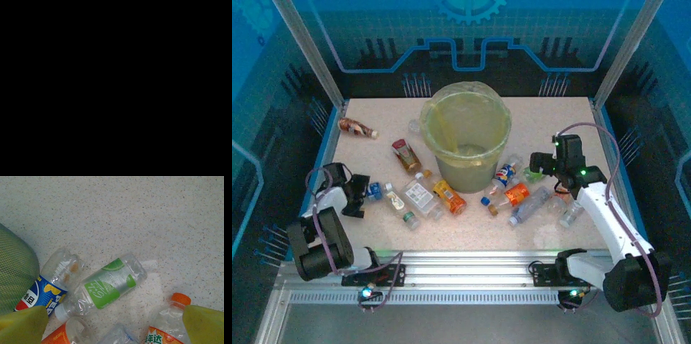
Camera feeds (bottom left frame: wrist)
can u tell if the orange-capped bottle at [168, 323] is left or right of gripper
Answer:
Right.
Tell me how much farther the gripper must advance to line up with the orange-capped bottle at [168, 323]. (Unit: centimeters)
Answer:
About 7.2 cm.
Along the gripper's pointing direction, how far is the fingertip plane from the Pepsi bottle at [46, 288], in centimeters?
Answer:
About 10.9 cm.
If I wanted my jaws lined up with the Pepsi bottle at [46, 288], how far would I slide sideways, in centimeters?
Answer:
Left by 10.9 cm.
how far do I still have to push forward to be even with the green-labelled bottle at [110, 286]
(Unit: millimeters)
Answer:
About 105 mm.
